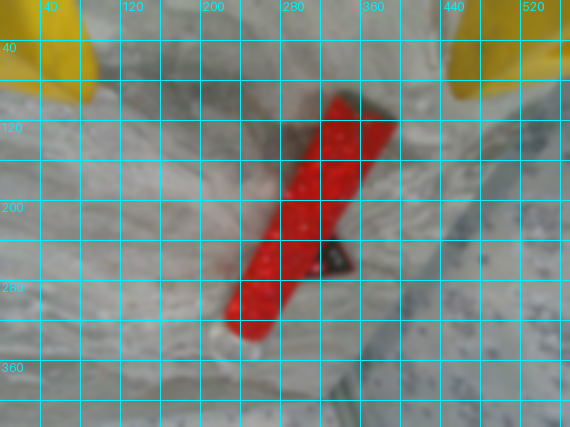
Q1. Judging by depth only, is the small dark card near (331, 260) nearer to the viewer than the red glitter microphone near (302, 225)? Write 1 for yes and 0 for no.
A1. 0

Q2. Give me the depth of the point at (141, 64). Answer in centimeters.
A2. 16.9 centimeters

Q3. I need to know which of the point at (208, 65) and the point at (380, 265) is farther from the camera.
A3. the point at (380, 265)

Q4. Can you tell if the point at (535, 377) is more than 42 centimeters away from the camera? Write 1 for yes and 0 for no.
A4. 0

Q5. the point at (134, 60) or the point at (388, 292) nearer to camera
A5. the point at (134, 60)

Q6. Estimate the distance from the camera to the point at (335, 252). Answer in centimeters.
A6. 28.1 centimeters

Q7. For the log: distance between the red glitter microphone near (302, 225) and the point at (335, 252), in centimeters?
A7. 7.7 centimeters

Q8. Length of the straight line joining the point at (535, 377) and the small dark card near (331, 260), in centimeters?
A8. 19.5 centimeters

